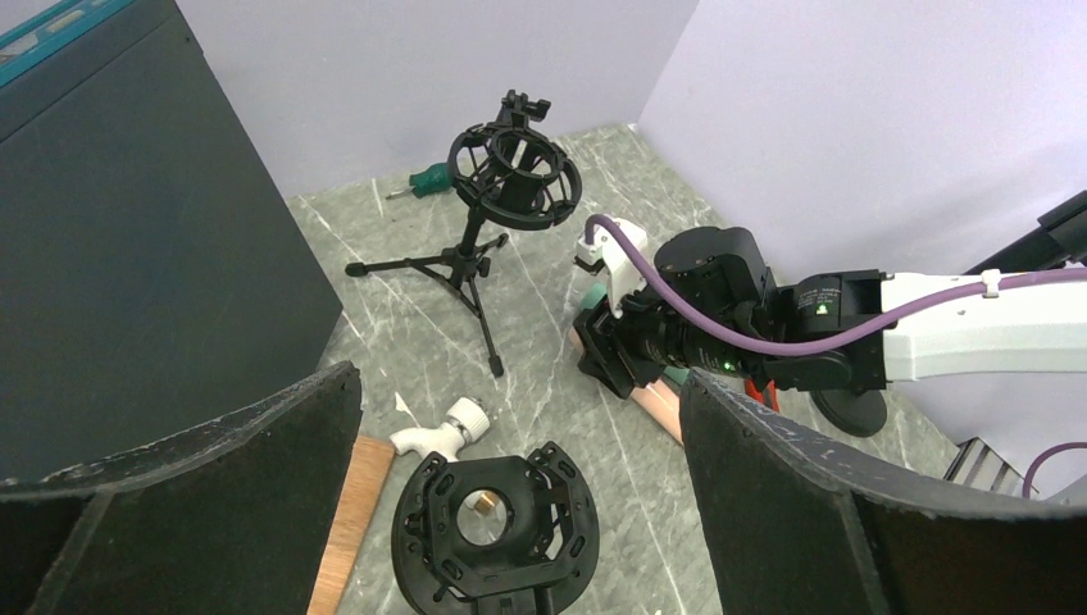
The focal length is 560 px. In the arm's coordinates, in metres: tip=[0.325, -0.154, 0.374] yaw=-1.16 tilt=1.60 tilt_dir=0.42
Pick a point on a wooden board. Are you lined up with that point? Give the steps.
Wooden board: at (372, 455)
Where the gripper would land, going straight down: (436, 542)
Error right in the image ≈ -0.040 m
Error up in the image ≈ 0.130 m
Image right, in the arm's axes = (cos(yaw), sin(yaw)) = (cos(-1.16), sin(-1.16)) = (0.399, -0.917)
Image up, in the arm's axes = (-sin(yaw), cos(yaw)) = (0.917, 0.399)
Move = error right * image right + error up * image up = -0.040 * (0.399, -0.917) + 0.130 * (0.917, 0.399) = (0.103, 0.089) m
New position = tip + move = (0.325, -0.154) + (0.103, 0.089) = (0.428, -0.065) m
Length of the move = sqrt(0.103^2 + 0.089^2) = 0.136 m
Lined up (within 0.02 m)? 0.136 >= 0.02, so no
